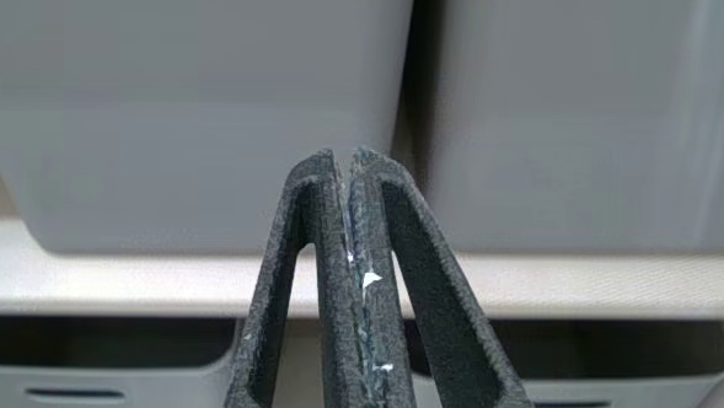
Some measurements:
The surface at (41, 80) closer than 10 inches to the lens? no
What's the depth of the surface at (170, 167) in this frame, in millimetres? ~444 millimetres
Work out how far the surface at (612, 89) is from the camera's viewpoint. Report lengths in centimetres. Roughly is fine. ~41 centimetres
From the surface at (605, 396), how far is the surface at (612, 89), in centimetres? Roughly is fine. ~31 centimetres
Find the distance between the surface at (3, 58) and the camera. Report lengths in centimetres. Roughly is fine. ~37 centimetres
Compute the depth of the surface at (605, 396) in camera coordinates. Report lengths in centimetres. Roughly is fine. ~63 centimetres
